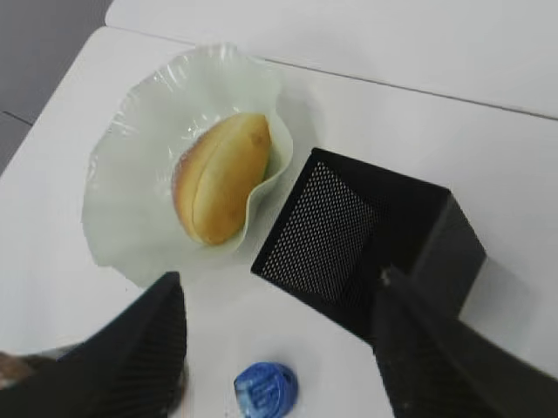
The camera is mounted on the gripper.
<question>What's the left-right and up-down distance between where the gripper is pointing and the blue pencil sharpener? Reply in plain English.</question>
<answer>For a straight-on approach to the blue pencil sharpener, shift the end effector 0.005 meters to the left and 0.157 meters down.</answer>
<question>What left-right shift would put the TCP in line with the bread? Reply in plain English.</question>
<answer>The lateral move that lines the hand up with the bread is 0.038 meters to the left.</answer>
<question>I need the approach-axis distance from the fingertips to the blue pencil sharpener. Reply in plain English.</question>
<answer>The forward distance from the fingertips along the gripper's pointing direction to the blue pencil sharpener is 0.101 meters.</answer>
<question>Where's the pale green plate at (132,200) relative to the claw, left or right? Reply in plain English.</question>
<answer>The pale green plate lies to the gripper's left.</answer>
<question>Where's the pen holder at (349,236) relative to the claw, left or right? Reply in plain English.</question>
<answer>The pen holder lies to the gripper's right.</answer>
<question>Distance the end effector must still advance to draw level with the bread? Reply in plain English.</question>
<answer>Along the gripper's pointing direction, the bread lies ahead of the fingertips by 0.182 meters.</answer>
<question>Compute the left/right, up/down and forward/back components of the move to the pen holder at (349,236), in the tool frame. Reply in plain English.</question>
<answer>The hand-frame displacement from the fingertips to the pen holder at (349,236) is 0.047 meters to the right, 0.060 meters down and 0.128 meters forward.</answer>
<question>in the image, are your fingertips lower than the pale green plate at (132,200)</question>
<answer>Yes.</answer>
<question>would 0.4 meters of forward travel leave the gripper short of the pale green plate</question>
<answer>No</answer>
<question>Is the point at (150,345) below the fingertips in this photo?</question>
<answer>Yes.</answer>
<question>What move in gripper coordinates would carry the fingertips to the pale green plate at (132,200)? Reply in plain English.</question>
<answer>The hand-frame displacement from the fingertips to the pale green plate at (132,200) is 0.133 meters to the left, 0.102 meters down and 0.273 meters forward.</answer>
